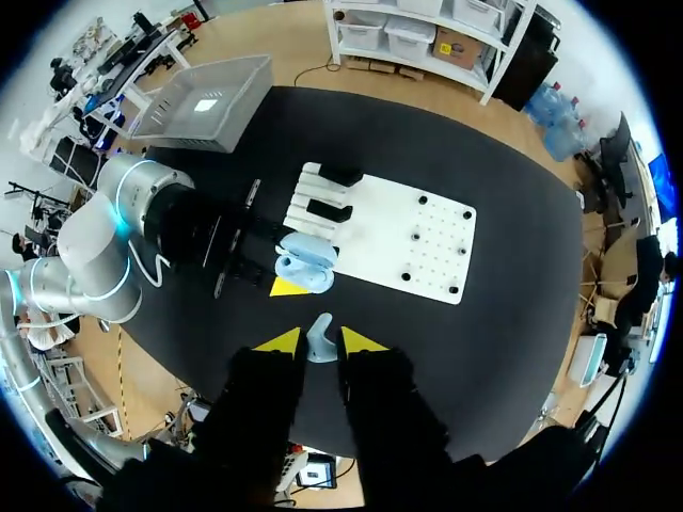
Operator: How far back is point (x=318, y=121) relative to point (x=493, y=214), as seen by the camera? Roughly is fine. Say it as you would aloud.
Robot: sixty-five millimetres
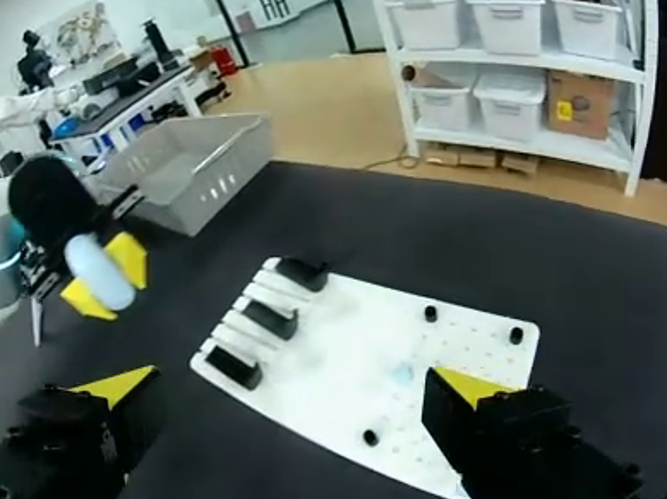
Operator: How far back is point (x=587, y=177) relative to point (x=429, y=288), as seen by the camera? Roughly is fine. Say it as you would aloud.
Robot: one thousand sixty-six millimetres
